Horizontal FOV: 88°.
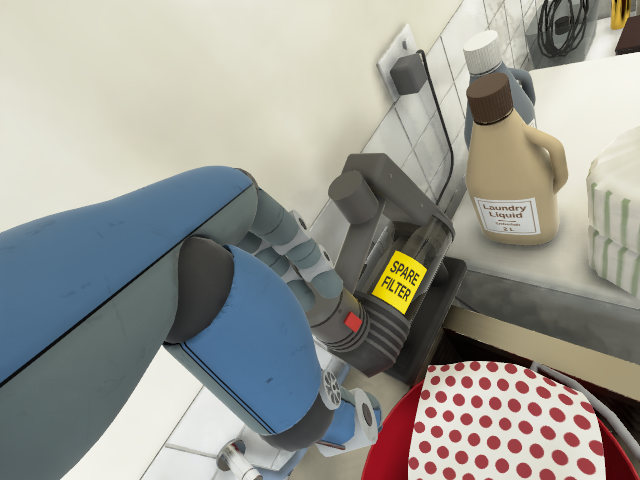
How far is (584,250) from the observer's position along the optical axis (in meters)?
0.541

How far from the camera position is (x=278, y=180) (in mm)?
446

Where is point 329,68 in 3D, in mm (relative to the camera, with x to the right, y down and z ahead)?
(14, -244, 473)

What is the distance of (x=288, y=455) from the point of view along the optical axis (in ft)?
1.800

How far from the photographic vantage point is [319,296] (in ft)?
1.296

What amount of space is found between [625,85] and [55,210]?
0.992 m

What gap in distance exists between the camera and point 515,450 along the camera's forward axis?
13.25 inches

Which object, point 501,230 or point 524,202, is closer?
point 524,202

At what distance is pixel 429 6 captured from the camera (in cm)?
60.8

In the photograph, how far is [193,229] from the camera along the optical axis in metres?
0.120

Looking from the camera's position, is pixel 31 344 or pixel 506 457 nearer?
pixel 31 344

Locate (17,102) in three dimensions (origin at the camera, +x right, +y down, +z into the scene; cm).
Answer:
(-24.0, -10.9, 26.3)

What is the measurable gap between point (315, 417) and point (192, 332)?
0.212 feet

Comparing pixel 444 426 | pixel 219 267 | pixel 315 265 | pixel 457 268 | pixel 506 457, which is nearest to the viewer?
pixel 219 267

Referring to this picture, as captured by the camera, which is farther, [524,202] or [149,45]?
[524,202]

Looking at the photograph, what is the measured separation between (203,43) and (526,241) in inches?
22.73

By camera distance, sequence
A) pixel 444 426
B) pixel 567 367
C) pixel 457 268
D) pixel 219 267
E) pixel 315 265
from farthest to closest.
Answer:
pixel 457 268 → pixel 567 367 → pixel 444 426 → pixel 315 265 → pixel 219 267

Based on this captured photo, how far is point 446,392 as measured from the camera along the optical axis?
39.2cm

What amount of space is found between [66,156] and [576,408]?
20.89 inches

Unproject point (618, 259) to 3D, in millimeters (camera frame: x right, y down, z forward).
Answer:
(396, 26, 441)

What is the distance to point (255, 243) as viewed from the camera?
0.867ft

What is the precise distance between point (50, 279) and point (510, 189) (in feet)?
1.837

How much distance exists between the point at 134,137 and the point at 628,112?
2.811 feet
